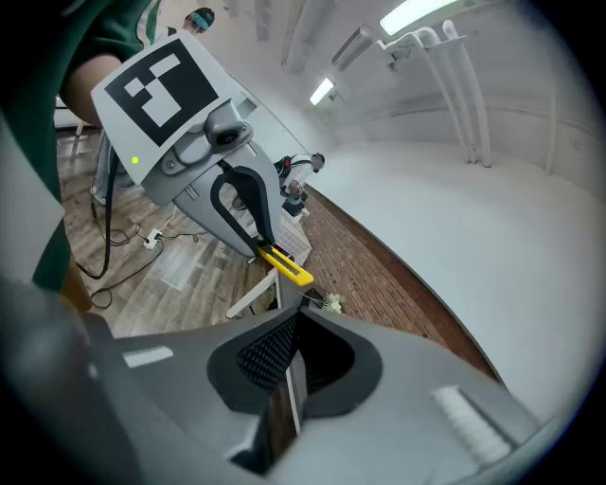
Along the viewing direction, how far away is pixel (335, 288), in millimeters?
The camera is 1505 millimeters from pixel (335, 288).
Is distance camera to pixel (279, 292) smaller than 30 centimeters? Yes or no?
no
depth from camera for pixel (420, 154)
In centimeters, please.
It's about 146.8 centimeters away.
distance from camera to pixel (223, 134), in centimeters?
I'd estimate 8.2 centimeters.
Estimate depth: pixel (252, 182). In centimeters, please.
The depth is 13.9 centimeters.
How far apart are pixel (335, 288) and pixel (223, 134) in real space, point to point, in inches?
Close to 63.3 inches.
